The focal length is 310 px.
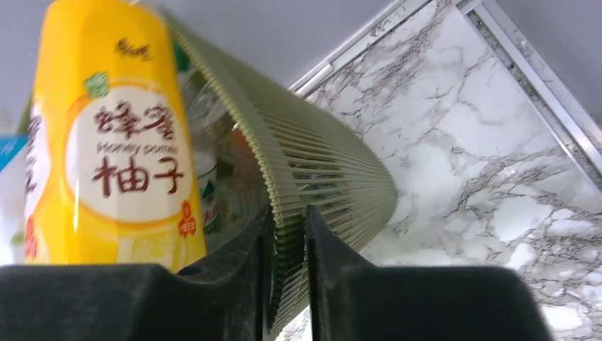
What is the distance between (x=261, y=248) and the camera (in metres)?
0.092

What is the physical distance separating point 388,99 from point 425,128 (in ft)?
0.207

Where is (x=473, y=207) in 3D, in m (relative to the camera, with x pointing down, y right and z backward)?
(0.040, 0.194, -0.348)

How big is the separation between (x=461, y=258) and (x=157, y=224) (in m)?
0.345

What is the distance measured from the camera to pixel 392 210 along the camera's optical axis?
37.2cm

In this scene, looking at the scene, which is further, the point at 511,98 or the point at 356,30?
the point at 356,30

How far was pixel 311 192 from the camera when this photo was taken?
0.150 m

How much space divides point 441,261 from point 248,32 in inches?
14.47

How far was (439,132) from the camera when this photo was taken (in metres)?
0.371

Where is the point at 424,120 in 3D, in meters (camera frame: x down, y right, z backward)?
(-0.065, 0.150, -0.380)

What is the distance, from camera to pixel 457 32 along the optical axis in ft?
1.198

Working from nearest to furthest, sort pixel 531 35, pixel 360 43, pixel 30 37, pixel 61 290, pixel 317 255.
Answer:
pixel 61 290 → pixel 317 255 → pixel 30 37 → pixel 531 35 → pixel 360 43

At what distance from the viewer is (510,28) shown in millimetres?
353

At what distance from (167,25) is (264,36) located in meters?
0.292

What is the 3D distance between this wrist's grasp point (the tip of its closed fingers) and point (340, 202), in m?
0.041

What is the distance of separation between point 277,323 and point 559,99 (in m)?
0.377

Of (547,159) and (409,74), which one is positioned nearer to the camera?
(547,159)

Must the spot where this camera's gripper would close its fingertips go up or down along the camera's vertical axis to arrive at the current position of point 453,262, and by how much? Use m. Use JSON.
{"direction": "down", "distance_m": 0.086}

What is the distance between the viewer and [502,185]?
335 mm

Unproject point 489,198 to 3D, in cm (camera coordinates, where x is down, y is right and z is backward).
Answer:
(2.9, 20.8, -34.1)

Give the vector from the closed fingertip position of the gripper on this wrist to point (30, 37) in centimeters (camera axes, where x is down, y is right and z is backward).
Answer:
(-13.4, -22.7, -11.2)

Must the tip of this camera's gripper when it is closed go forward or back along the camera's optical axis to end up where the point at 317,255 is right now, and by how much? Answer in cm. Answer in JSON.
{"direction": "back", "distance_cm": 6.4}

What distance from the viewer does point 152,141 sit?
4.62 inches

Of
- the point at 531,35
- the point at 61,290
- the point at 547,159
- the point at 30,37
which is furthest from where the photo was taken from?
the point at 531,35

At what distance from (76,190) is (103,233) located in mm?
18

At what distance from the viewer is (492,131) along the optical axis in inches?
13.46

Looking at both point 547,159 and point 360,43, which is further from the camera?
point 360,43
